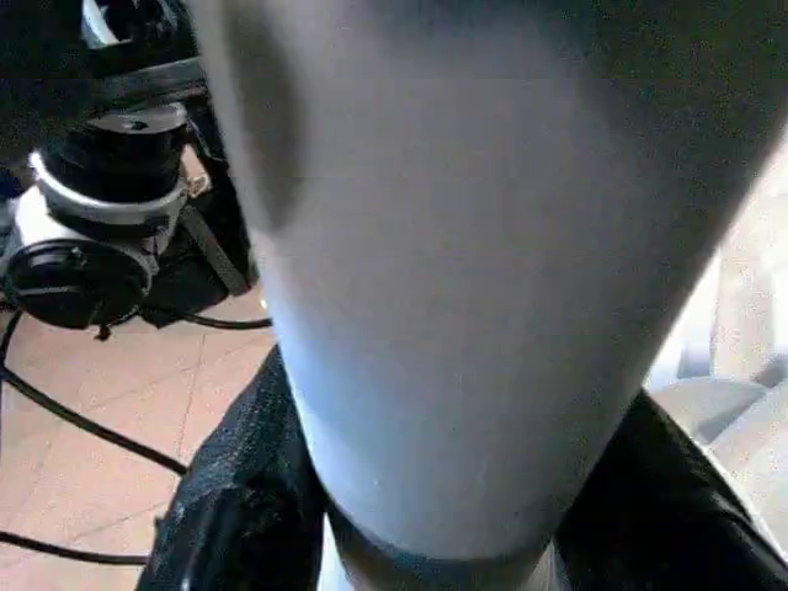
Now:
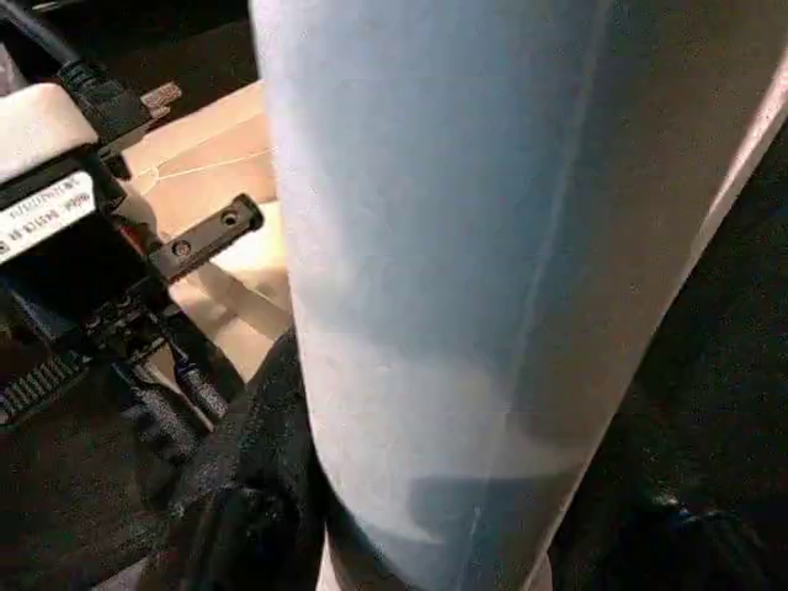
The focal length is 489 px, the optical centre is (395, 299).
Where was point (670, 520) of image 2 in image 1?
on the gripper
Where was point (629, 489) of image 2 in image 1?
on the gripper
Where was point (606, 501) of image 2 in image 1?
on the gripper
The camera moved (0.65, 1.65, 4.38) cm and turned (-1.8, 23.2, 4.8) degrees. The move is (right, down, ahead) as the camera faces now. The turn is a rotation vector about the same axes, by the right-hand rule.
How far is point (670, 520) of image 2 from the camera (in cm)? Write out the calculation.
Same point in image 1: it moves with the camera, so can't triangulate
Estimated depth ≈ 6.1 cm
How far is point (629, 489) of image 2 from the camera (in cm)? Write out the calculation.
Same point in image 1: it moves with the camera, so can't triangulate
Estimated depth ≈ 6.6 cm
